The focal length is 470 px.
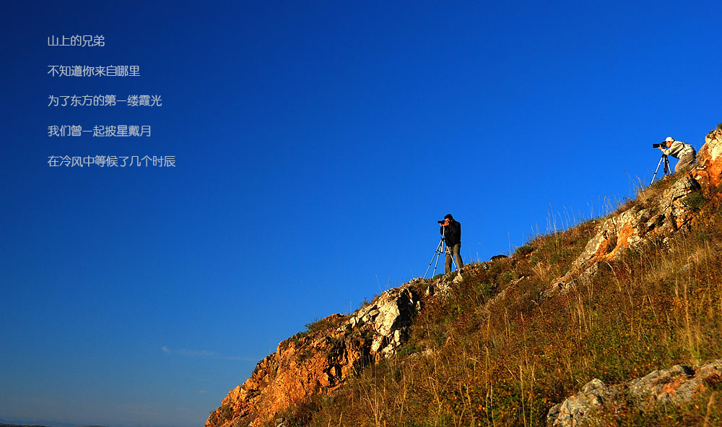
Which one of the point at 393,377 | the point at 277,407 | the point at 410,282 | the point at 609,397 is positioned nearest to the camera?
the point at 609,397

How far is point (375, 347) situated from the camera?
48.7 ft

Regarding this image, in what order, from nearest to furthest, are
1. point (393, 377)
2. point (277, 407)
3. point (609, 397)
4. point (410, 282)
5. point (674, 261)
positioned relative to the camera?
point (609, 397) < point (674, 261) < point (393, 377) < point (277, 407) < point (410, 282)

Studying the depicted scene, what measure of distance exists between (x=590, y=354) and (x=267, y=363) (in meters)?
13.2

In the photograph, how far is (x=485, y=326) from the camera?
12.4m

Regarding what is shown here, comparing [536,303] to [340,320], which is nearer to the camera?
[536,303]

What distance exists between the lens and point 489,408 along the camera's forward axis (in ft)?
23.2

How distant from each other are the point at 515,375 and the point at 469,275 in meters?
8.66

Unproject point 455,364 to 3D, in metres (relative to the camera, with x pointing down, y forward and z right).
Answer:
(3.25, 10.04, 2.04)

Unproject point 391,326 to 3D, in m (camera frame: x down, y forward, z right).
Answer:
(3.65, 15.13, 1.00)

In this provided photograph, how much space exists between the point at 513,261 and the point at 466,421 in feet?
34.5

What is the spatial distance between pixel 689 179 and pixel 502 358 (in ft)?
27.7

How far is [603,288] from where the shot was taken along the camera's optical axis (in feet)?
35.7

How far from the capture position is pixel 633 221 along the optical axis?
13.2 m

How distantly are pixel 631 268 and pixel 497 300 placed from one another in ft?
12.4

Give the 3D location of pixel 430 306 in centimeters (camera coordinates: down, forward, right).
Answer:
(312, 1562, 233)

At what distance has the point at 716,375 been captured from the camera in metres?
5.52

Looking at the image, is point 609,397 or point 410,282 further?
point 410,282

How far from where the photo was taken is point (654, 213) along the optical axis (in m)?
13.1

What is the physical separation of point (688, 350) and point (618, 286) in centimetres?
363

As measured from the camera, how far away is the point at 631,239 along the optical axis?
41.7 feet

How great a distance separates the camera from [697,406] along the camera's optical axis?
16.8ft

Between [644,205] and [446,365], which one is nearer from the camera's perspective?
[446,365]
